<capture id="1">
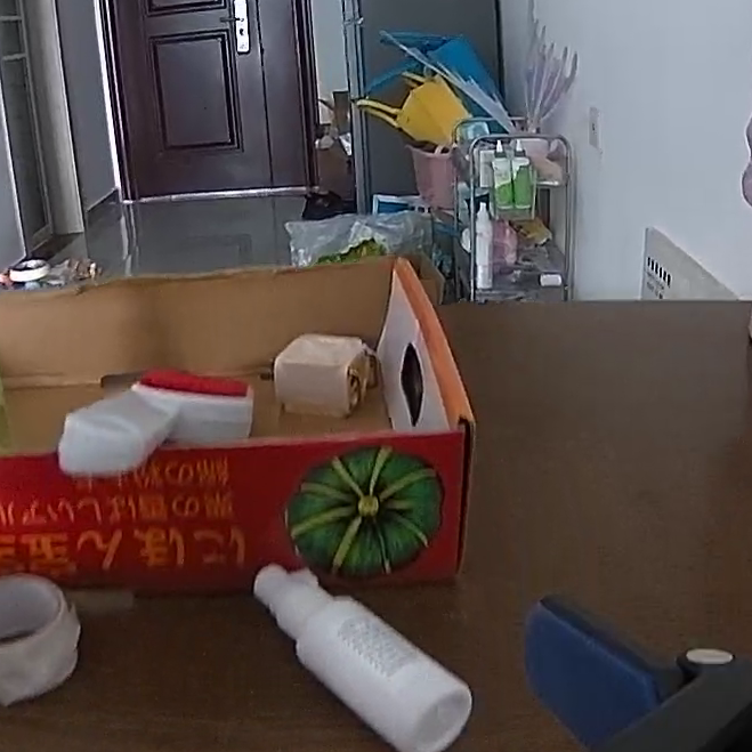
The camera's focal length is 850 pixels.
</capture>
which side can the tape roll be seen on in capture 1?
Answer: left
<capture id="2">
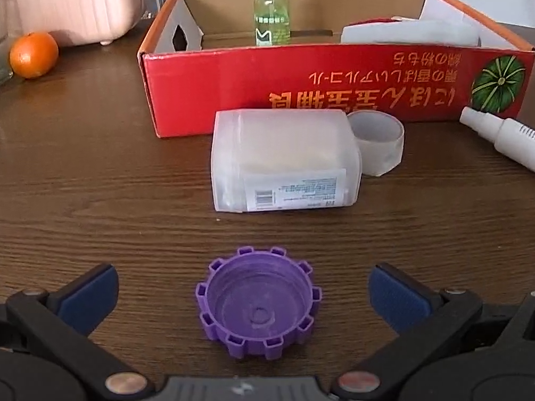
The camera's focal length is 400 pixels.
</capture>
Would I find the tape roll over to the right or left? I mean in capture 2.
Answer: right
